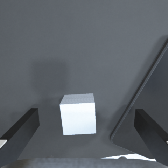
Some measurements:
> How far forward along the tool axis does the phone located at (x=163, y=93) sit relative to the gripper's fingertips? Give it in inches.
0.5 in.
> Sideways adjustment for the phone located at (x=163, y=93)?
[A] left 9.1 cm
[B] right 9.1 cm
[B] right 9.1 cm
